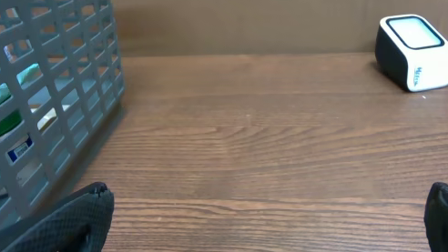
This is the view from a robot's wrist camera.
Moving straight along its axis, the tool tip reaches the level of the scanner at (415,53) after 359 mm.
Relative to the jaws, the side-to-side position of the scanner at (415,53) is 230 mm to the right.
